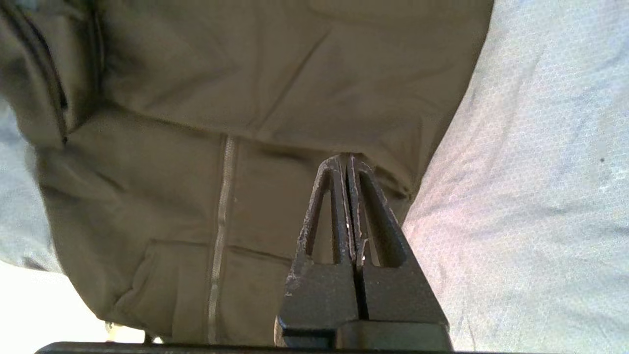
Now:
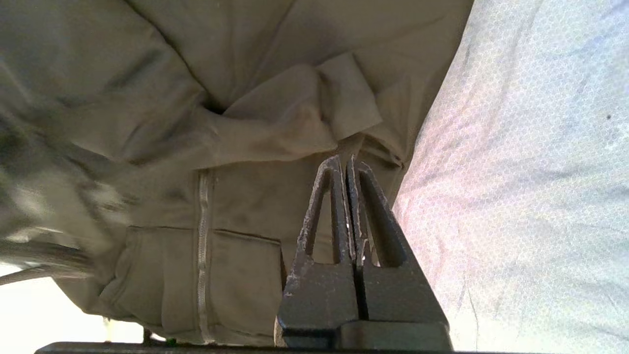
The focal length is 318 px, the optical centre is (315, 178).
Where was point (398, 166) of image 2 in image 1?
[405, 197]
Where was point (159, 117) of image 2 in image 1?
[186, 140]
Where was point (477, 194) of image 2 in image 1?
[478, 225]
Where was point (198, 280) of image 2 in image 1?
[210, 293]
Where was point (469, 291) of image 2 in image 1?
[468, 317]
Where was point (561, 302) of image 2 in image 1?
[555, 332]
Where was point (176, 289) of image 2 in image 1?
[189, 302]
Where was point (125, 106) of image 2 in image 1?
[155, 129]
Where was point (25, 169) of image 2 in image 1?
[57, 181]
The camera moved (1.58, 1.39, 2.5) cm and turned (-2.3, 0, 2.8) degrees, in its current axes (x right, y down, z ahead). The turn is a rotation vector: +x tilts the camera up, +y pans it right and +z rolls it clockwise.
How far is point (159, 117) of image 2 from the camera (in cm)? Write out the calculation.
Match in image 1: (186, 140)
Lens distortion: small
Without the rotation = (186, 140) rotated by (2.3, 0, -2.8) degrees = (183, 133)
Disparity in x = 183 - 159 = 24 px
Pixels from centre = 183 - 315 = -132 px
Depth = (focal length * move right - pixels from centre * move ahead) / disparity = (318 * 1.58 - (-132) * 2.5) / 24 = (502.44 - (-330)) / 24 = 832.44 / 24 = 34.7 cm
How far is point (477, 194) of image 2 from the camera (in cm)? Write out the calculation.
Match in image 1: (478, 225)
Lens distortion: small
Without the rotation = (478, 225) rotated by (2.3, 0, -2.8) degrees = (479, 204)
Disparity in y = 204 - 194 = 10 px
Pixels from centre = 204 - 178 = 26 px
Depth = (focal length * move down - pixels from centre * move ahead) / disparity = (318 * 1.39 - 26 * 2.5) / 10 = (442.02 - 65) / 10 = 377.02 / 10 = 37.7 cm
